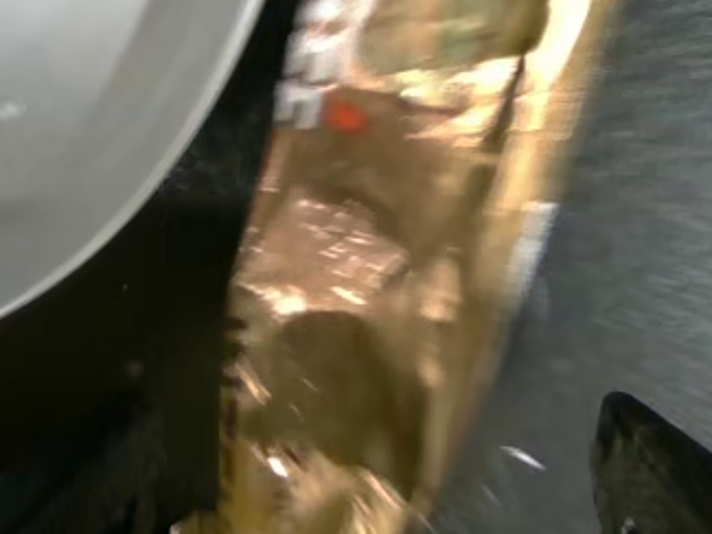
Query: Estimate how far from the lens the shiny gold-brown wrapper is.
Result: 8.8 cm
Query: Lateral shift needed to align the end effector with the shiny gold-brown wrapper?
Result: right by 1.0 cm
